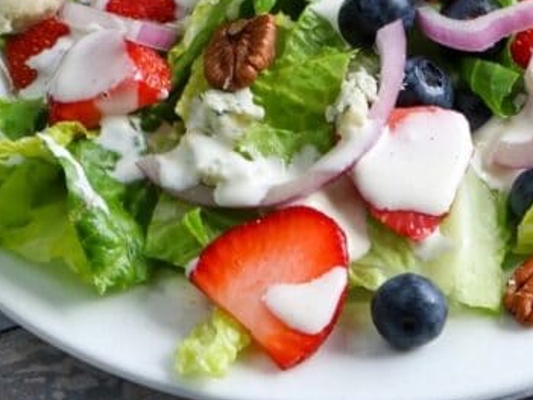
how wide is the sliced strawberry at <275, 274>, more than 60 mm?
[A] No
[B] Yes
A
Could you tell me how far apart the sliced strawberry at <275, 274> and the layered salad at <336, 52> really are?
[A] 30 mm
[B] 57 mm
B
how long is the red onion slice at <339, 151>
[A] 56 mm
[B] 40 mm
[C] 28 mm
A
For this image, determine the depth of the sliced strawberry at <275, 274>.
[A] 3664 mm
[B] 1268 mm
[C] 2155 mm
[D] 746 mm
D
